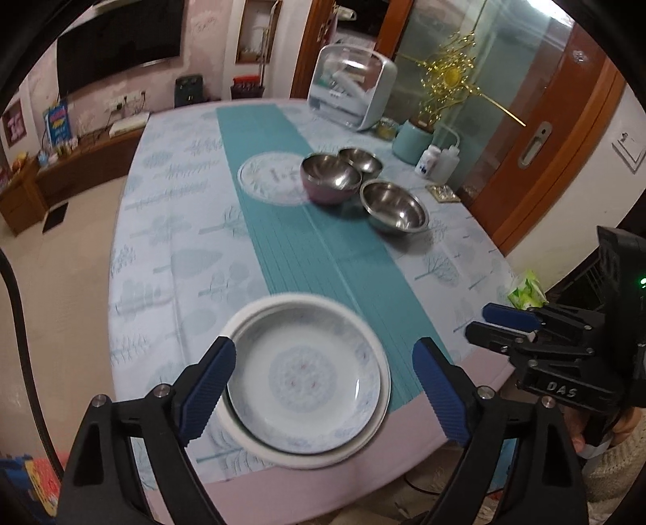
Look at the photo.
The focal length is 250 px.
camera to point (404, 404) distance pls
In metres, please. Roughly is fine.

0.29 m

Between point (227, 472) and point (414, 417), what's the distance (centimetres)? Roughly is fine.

25 cm

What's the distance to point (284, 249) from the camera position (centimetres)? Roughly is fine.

40 cm

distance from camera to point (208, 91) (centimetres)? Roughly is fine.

144 cm

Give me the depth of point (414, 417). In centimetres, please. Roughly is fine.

29 cm

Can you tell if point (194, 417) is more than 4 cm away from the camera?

Yes

